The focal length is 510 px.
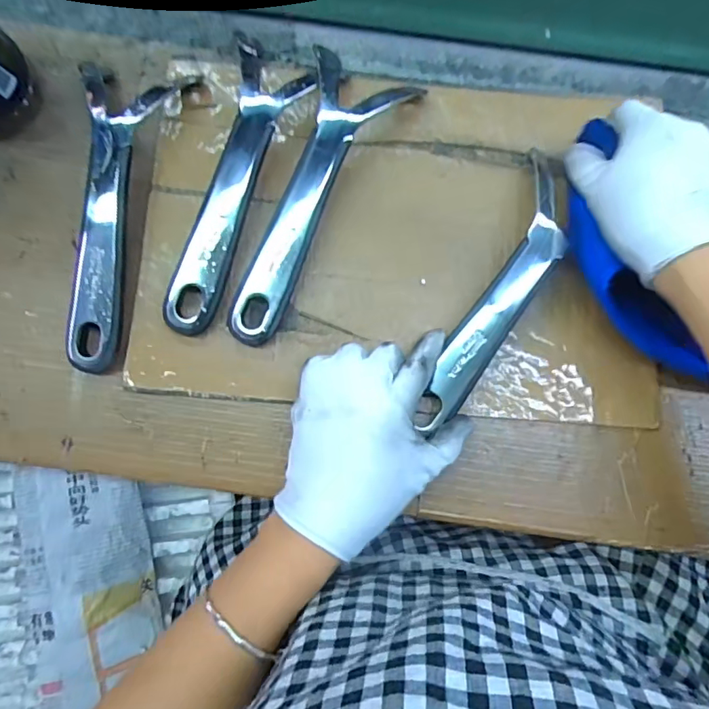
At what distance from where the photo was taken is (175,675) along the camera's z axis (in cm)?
29.2

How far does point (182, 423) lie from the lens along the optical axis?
0.347 meters

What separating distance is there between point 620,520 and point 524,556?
6.8 centimetres

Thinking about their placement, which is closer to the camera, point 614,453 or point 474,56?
point 614,453

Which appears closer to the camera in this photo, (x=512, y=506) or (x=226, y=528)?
(x=512, y=506)

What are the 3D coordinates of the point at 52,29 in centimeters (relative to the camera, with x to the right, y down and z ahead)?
(-22.8, -24.5, 38.5)

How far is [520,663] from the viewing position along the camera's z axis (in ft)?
0.687

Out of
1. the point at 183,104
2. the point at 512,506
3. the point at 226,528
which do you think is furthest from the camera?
the point at 226,528

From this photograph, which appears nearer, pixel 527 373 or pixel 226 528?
pixel 527 373

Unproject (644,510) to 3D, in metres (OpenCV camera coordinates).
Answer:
(0.194, 0.104, 0.342)

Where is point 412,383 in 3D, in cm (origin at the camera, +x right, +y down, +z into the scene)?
(3.6, 1.8, 31.6)

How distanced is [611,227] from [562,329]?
0.261 feet

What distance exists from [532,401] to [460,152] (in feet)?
0.613

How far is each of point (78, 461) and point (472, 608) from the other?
0.270 meters

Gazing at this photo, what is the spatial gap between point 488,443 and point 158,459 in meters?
0.224

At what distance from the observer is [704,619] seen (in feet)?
1.126

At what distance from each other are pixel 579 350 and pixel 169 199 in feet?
1.015

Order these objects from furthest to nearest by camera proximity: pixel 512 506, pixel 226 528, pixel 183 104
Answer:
pixel 226 528 > pixel 183 104 > pixel 512 506

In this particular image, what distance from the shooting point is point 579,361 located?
14.03 inches

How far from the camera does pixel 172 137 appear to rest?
37.1 cm

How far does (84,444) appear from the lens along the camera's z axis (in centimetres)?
34.8

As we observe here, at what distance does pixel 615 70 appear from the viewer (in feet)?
1.269

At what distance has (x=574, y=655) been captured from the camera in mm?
235
